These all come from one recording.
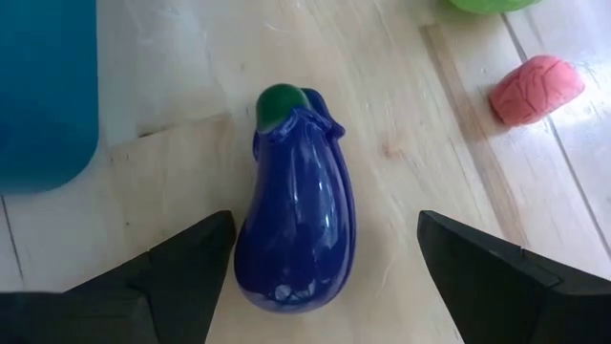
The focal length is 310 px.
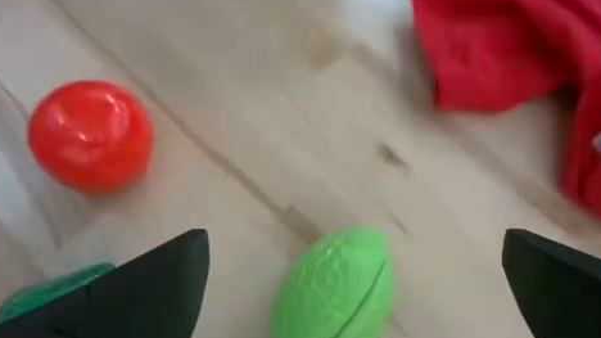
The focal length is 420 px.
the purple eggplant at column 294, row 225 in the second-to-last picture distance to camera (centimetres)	9
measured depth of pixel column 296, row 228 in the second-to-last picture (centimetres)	9
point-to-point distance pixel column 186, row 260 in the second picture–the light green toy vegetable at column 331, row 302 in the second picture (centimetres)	9
